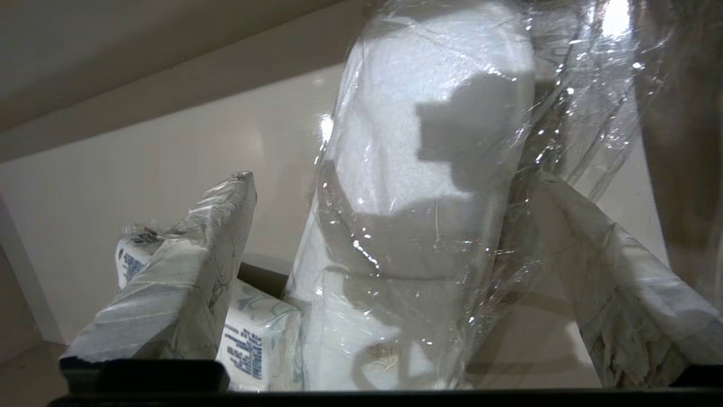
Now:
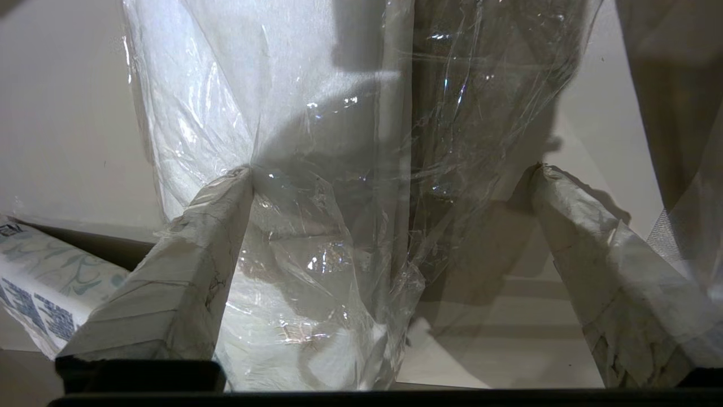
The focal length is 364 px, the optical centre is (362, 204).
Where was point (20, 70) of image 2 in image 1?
[225, 130]
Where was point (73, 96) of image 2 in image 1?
[256, 152]
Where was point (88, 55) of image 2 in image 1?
[283, 130]
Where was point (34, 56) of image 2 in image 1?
[242, 123]
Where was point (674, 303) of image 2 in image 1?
on the gripper
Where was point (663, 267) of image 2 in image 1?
on the gripper
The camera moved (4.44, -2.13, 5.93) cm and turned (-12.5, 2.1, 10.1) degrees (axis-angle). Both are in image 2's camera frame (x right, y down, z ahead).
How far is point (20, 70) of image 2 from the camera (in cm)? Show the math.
Match in image 1: (225, 130)
Lens distortion: small
Without the rotation = (225, 130) rotated by (12.5, -2.1, -10.1) degrees = (181, 70)
Parallax in x = 181 − 20 = 161 px
Pixels from centre = 181 − 362 = -181 px
Depth = (focal length × move right − pixels from centre × move ahead) ÷ parallax = (364 × 4.44 − (-181) × 5.93) ÷ 161 = (1616.16 − (-1073.33)) ÷ 161 = 2689.49 ÷ 161 = 16.7 cm
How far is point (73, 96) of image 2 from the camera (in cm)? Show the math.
Match in image 1: (256, 152)
Lens distortion: small
Without the rotation = (256, 152) rotated by (12.5, -2.1, -10.1) degrees = (220, 89)
Parallax in x = 220 − 73 = 147 px
Pixels from centre = 220 − 362 = -142 px
Depth = (focal length × move right − pixels from centre × move ahead) ÷ parallax = (364 × 4.44 − (-142) × 5.93) ÷ 147 = (1616.16 − (-842.06)) ÷ 147 = 2458.22 ÷ 147 = 16.7 cm
